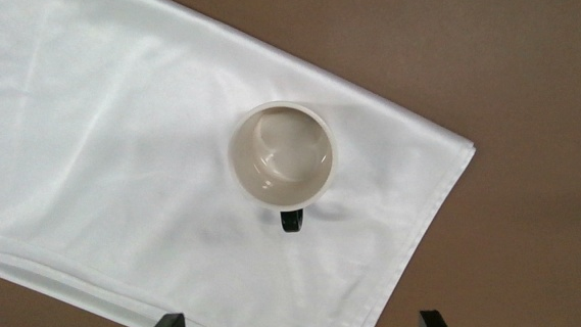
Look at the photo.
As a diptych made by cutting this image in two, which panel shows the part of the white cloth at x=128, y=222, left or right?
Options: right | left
left
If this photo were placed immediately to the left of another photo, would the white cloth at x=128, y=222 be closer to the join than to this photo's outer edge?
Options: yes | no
no
